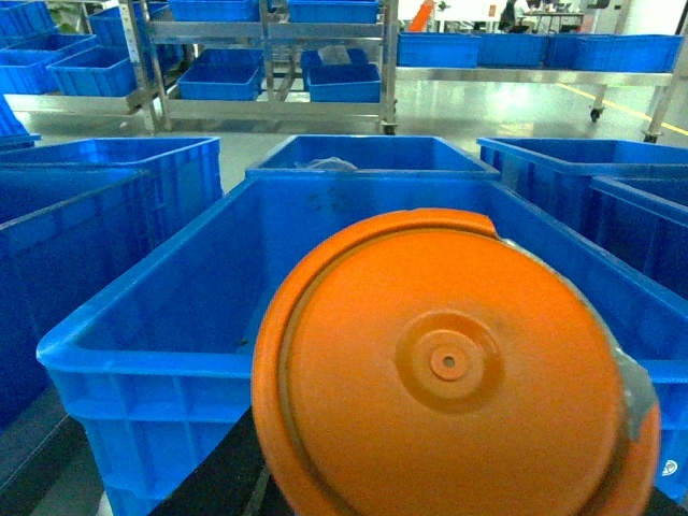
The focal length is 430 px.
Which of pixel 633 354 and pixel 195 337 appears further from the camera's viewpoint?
pixel 195 337

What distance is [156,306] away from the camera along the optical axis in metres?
0.275

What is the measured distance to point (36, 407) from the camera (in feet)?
1.153

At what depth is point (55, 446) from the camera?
0.329m

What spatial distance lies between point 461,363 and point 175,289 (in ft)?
0.903

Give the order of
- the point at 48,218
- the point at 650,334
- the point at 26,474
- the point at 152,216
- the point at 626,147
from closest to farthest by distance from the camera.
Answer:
the point at 650,334
the point at 26,474
the point at 48,218
the point at 152,216
the point at 626,147

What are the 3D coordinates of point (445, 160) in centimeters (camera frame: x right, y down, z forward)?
(18.8, -21.4, 87.5)

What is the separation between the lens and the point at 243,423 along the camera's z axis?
0.074 m

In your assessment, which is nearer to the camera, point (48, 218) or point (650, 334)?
point (650, 334)

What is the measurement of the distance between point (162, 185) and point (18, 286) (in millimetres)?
388

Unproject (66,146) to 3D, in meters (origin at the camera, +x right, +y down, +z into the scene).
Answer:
(-0.621, -0.258, 0.926)

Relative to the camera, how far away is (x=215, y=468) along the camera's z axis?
0.067 m

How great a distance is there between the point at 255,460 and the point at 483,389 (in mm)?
38

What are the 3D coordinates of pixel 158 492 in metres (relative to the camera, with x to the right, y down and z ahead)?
(-0.095, 0.112, 0.210)

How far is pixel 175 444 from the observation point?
0.646ft

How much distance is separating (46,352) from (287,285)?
0.172 metres

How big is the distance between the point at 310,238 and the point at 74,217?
27.3 centimetres

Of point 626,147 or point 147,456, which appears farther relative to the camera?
point 626,147

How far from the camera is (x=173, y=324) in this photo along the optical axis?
30.1cm

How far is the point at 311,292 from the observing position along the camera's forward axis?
67 millimetres

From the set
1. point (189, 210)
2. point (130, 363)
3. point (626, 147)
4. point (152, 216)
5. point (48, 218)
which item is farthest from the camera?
point (626, 147)

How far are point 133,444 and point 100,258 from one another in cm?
35.5

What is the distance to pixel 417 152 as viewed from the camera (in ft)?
3.335
